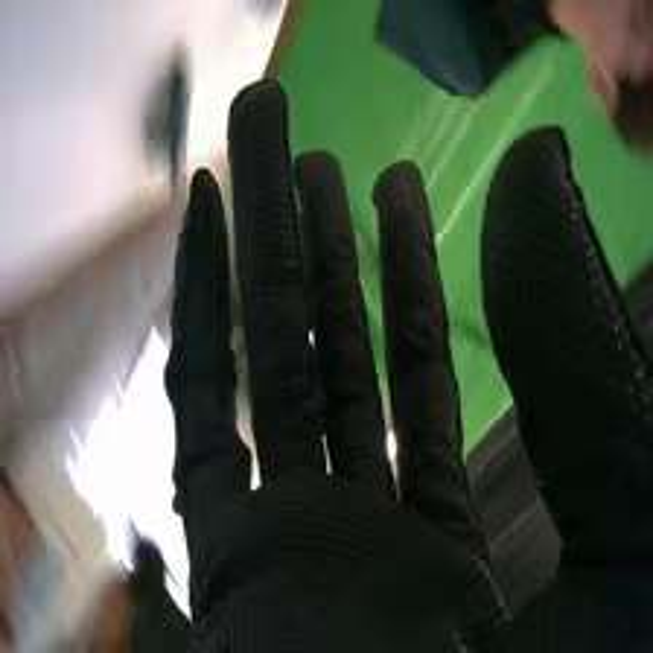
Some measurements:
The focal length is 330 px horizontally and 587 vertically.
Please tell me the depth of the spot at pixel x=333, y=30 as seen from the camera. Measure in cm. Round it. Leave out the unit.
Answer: 115
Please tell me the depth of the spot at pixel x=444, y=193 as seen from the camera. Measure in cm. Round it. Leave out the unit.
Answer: 121
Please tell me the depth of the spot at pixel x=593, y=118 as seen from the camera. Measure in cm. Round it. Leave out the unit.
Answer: 109
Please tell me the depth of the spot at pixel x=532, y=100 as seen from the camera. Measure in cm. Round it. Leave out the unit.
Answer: 111
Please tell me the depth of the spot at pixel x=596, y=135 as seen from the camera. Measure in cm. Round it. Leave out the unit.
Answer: 110
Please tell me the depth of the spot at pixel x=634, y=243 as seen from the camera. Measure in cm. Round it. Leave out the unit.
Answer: 116
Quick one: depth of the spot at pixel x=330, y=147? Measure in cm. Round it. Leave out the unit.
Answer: 126
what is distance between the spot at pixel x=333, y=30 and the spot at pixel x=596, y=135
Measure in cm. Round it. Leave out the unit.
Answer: 91
